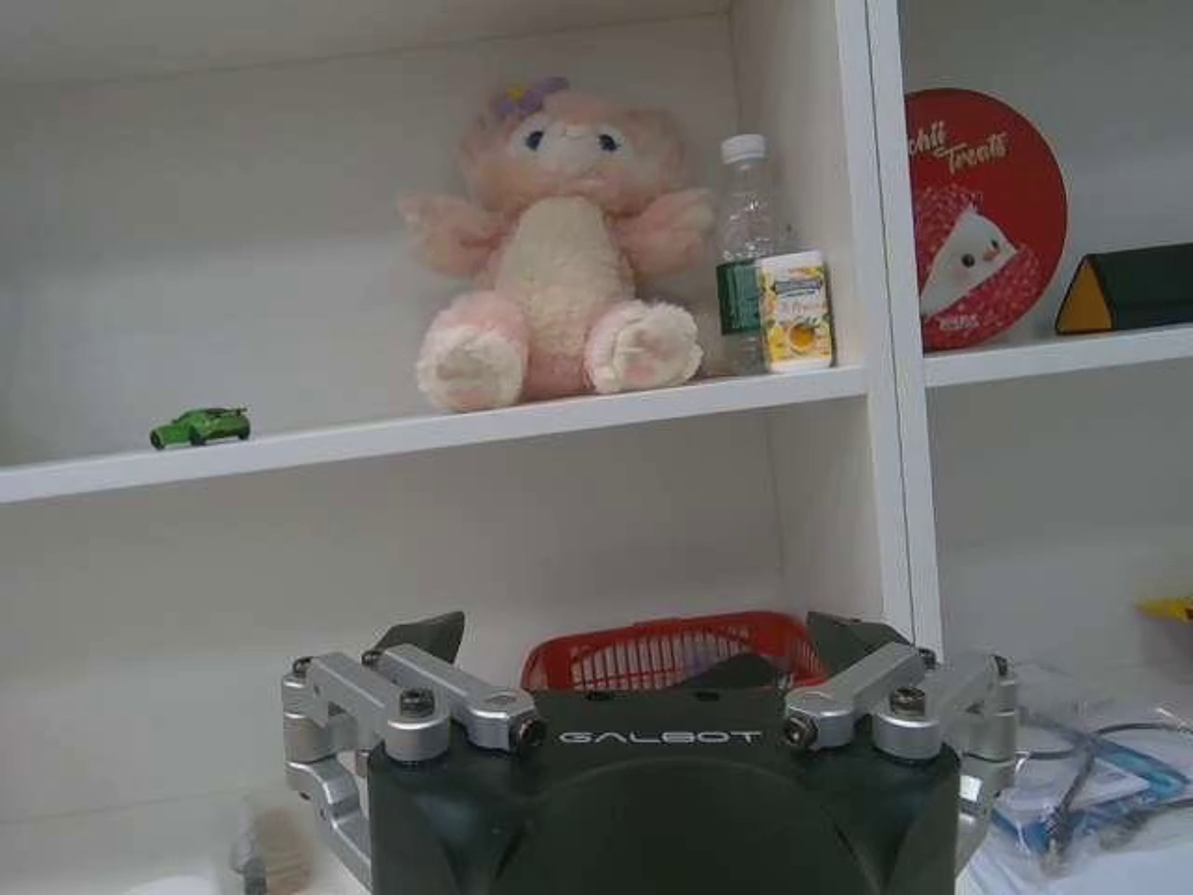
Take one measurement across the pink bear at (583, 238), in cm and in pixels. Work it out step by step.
Physical size ~ 22.6 cm
Opposite edges: (420, 253), (711, 227)
Size in pixels = sqrt((711 - 420)**2 + (253 - 227)**2) = 292 px
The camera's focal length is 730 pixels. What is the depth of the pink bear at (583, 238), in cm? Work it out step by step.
Depth = focal length * physical size / size in pixels = 730 * 22.6 / 292 = 56.5 cm
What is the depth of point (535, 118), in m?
0.578
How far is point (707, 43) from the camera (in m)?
0.661
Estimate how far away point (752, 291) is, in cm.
54.6
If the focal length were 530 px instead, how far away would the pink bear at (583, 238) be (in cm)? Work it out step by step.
Depth = focal length * physical size / size in pixels = 530 * 22.6 / 292 = 41.0 cm
